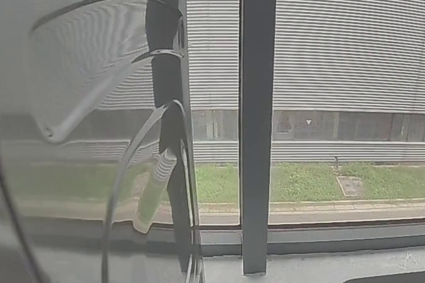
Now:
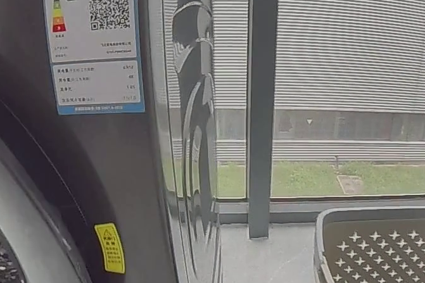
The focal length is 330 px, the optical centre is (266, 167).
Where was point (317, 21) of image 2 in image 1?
[316, 19]
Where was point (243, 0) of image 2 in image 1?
[235, 0]
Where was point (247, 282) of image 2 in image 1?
out of view
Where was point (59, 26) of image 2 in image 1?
out of view
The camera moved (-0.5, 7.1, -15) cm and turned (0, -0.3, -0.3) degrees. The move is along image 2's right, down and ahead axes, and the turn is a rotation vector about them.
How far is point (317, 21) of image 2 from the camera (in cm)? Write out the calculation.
In image 1: (316, 19)
Lens distortion: too large to triangulate
Depth by eye: about 92.1 cm
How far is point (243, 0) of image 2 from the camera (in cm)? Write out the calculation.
In image 1: (235, 0)
Lens distortion: too large to triangulate
Depth by eye: about 81.2 cm
